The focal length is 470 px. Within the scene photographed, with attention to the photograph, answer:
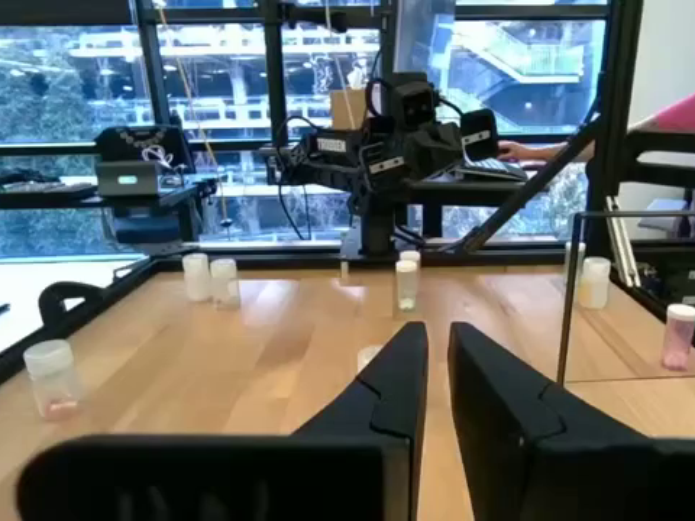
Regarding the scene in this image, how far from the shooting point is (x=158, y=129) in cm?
276.4

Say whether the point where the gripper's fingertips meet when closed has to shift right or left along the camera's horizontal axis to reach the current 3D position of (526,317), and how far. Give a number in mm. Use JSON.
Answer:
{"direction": "right", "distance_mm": 203}

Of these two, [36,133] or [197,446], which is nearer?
[197,446]

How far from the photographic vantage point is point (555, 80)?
279.4 cm

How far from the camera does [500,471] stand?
0.225ft

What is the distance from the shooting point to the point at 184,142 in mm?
2734

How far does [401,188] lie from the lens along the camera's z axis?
73.0cm

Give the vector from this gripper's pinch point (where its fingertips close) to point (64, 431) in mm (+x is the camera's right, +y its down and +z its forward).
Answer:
(-258, 124, 309)

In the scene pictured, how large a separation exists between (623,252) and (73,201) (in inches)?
84.78

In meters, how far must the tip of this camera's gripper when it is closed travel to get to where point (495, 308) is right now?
0.53

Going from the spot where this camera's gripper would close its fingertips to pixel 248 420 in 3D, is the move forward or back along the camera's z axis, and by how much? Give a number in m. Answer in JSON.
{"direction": "forward", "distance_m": 0.305}

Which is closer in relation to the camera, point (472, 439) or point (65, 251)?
point (472, 439)

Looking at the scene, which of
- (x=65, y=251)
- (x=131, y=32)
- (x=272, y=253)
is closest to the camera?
(x=272, y=253)

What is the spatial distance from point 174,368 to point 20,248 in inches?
146.90

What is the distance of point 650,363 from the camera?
1.465 feet

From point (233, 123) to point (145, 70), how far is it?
681mm

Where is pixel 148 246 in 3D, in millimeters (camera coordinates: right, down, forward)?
(-1192, -82, 2965)

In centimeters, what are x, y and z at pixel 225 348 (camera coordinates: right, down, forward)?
(-13.6, 9.9, 54.4)

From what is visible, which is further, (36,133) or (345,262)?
(36,133)

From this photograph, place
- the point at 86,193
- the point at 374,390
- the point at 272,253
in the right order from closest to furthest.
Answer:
the point at 374,390, the point at 272,253, the point at 86,193

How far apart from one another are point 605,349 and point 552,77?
2801 mm

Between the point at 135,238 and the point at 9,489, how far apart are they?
9.277 ft

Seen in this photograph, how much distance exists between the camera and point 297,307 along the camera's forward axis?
25.24 inches

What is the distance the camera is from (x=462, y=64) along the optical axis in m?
2.85

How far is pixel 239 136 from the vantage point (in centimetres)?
309.3

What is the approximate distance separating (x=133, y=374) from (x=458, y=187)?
86.1 centimetres

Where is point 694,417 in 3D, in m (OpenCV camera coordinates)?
(0.241, 0.109, 0.299)
